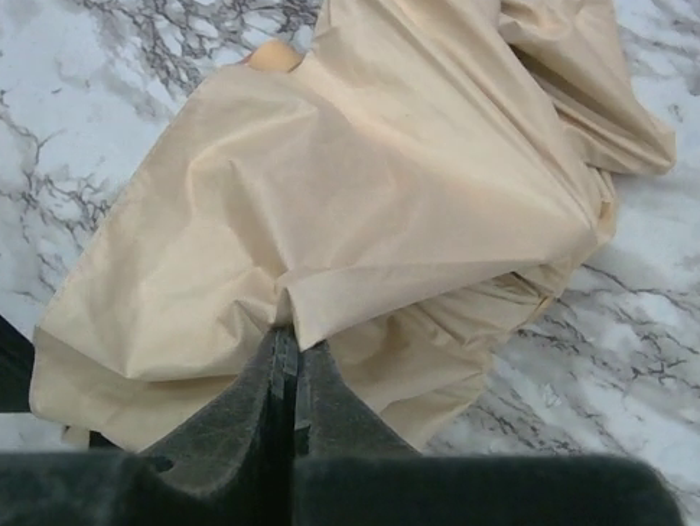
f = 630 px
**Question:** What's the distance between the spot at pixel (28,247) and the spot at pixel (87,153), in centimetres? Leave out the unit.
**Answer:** 6.5

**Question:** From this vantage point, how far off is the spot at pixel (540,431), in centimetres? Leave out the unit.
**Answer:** 29.0

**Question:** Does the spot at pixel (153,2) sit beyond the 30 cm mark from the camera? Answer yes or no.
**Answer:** Yes.

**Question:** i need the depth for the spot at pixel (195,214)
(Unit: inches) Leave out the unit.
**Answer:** 6.9

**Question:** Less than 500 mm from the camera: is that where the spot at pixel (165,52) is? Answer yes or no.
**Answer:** Yes.

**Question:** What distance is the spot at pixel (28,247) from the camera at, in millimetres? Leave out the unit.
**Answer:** 337

